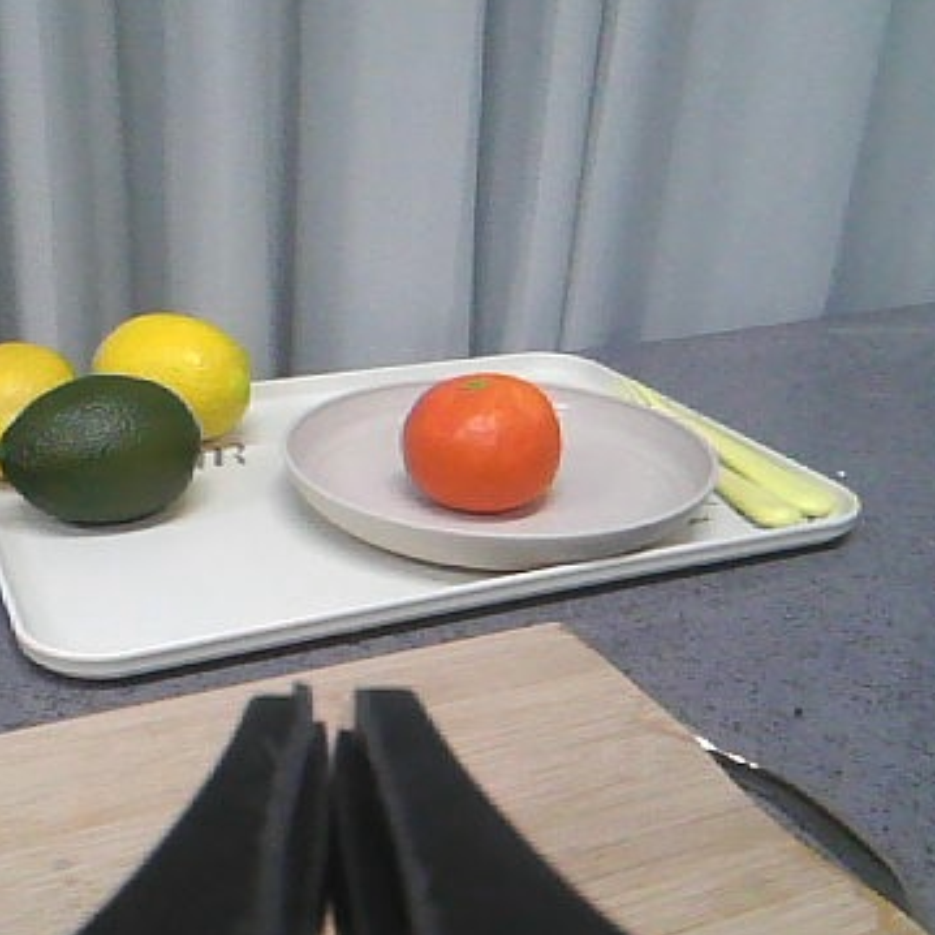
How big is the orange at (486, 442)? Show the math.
True span ≈ 6.9 cm
Edges: (402, 442), (561, 442)
Span in the image = 561 - 402 = 159 px
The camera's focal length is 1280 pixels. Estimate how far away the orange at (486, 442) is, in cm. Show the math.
Distance = focal length * true span / span in the image = 1280 * 6.9 / 159 = 55.5 cm
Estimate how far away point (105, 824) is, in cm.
35.3
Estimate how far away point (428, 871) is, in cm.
8.1
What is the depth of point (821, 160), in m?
0.876
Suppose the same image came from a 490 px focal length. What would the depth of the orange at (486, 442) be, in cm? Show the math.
Distance = focal length * true span / span in the image = 490 * 6.9 / 159 = 21.3 cm
